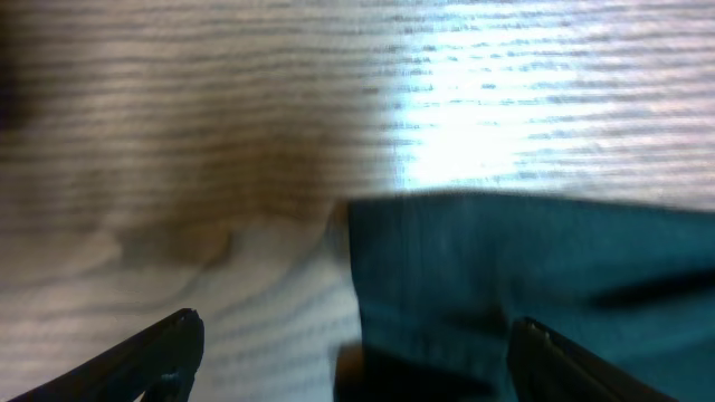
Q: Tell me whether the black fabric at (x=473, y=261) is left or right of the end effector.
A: right
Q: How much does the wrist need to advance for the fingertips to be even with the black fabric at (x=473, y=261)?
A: 24 mm
